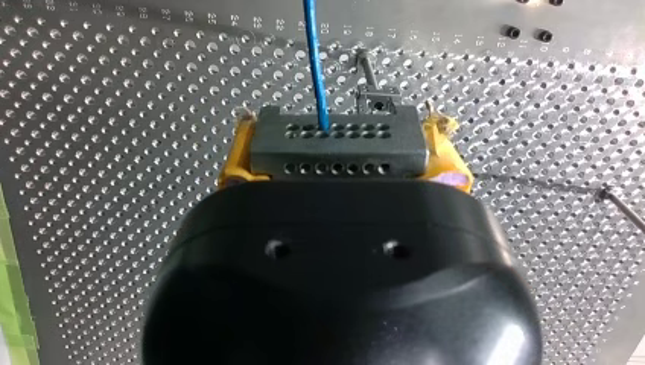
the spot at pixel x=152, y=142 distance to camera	46 centimetres
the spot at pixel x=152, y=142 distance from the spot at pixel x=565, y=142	42 centimetres
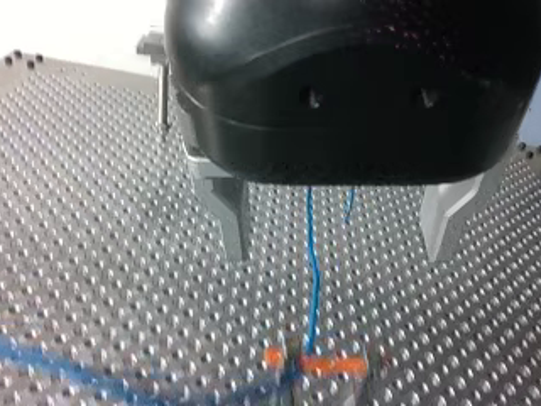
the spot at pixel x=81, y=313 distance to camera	39 centimetres
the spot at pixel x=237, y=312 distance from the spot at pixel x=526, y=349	24 centimetres
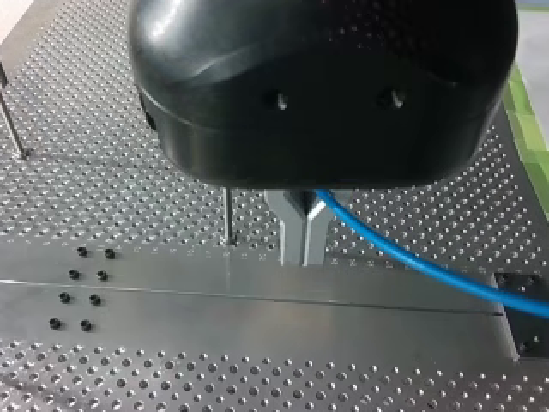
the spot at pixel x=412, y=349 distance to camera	50 centimetres
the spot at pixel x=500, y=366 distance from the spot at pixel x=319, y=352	17 centimetres
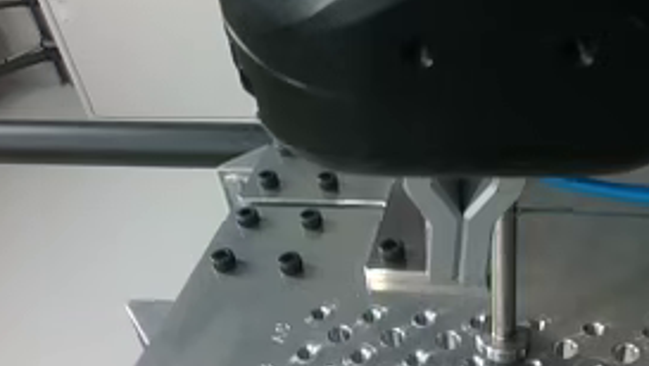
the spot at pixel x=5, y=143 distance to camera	50 centimetres
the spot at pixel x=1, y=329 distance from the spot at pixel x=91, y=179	47 centimetres
